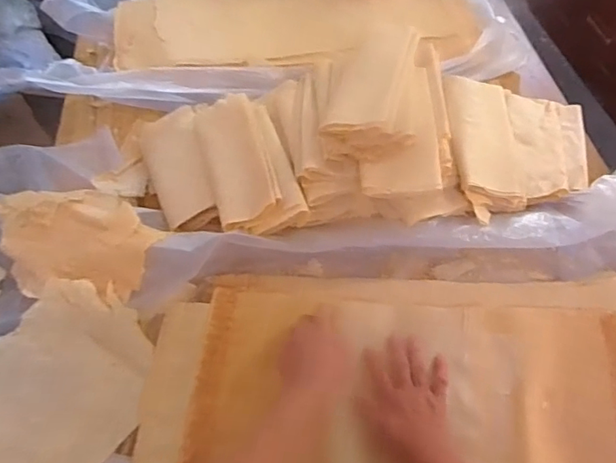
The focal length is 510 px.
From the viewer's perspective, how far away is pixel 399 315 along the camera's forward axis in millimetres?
753

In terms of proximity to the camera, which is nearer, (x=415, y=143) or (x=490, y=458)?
(x=490, y=458)

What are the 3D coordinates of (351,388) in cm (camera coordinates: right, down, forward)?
(6.1, 20.4, 66.8)

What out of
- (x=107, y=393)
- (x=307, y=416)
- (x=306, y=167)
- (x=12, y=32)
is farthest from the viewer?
(x=12, y=32)

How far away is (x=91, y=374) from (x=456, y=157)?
596 millimetres

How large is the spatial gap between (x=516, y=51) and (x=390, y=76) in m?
0.428

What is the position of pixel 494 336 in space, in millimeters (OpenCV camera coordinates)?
(278, 156, 723)

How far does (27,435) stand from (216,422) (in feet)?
0.683

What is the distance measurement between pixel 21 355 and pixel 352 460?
433 millimetres

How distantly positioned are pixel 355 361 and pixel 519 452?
0.242m

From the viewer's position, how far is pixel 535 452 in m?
0.632

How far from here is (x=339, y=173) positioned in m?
0.758

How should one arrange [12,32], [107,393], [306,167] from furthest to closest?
1. [12,32]
2. [306,167]
3. [107,393]

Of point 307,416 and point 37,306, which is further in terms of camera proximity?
point 37,306

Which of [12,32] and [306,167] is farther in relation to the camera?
[12,32]

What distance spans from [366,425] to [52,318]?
429 mm

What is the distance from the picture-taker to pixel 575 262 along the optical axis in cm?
78.3

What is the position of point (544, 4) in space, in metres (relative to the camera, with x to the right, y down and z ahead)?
(0.957, -0.914, 1.893)

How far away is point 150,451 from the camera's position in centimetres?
66.5

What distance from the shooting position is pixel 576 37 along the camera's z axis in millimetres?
1744

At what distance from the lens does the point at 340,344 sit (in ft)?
2.272

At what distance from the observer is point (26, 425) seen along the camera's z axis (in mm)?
672

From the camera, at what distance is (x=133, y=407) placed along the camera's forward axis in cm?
69.1
